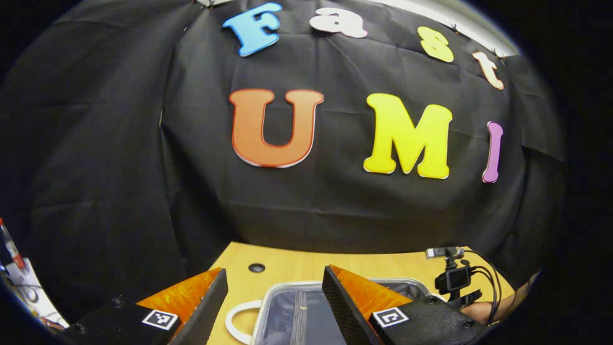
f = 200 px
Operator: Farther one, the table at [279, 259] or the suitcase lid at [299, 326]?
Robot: table
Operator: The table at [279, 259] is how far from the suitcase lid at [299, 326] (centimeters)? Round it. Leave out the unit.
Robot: 32
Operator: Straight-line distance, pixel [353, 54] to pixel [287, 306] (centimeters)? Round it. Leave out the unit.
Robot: 86
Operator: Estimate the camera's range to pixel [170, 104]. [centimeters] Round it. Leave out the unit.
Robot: 52
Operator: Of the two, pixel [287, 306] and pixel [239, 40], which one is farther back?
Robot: pixel [239, 40]
